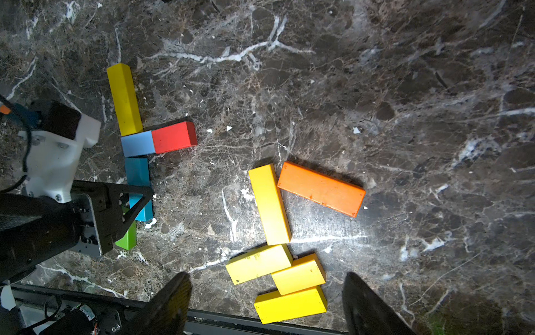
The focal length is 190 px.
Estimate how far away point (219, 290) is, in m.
0.279
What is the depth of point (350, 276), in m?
0.088
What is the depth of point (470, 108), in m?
0.165
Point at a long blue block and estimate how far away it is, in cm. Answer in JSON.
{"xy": [138, 143], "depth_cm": 26.4}
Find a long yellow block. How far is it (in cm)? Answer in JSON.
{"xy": [262, 176], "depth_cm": 21.8}
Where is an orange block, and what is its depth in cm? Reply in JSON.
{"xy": [331, 192], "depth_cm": 19.8}
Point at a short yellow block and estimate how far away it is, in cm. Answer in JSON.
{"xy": [266, 260], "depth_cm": 23.3}
